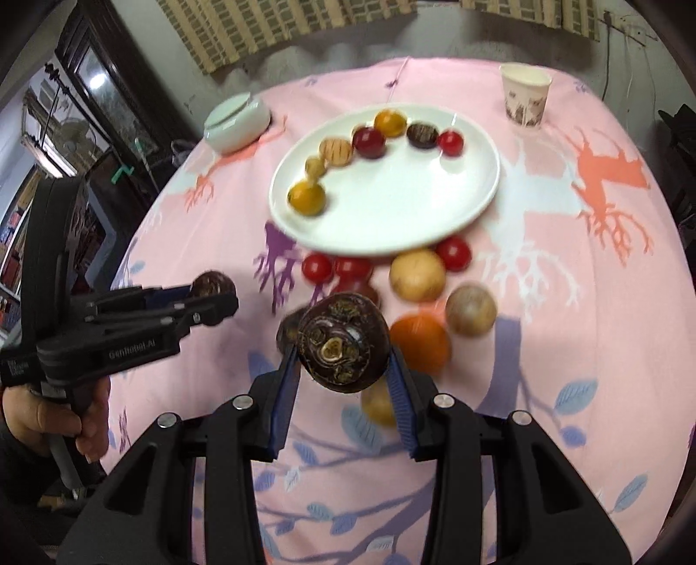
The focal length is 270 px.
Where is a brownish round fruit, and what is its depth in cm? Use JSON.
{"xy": [344, 348], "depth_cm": 10.5}
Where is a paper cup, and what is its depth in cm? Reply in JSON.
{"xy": [520, 93], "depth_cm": 20.9}
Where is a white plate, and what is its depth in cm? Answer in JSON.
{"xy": [409, 199], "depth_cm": 25.9}
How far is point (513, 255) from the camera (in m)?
0.203
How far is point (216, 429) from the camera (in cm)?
6.3
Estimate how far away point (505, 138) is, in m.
0.260
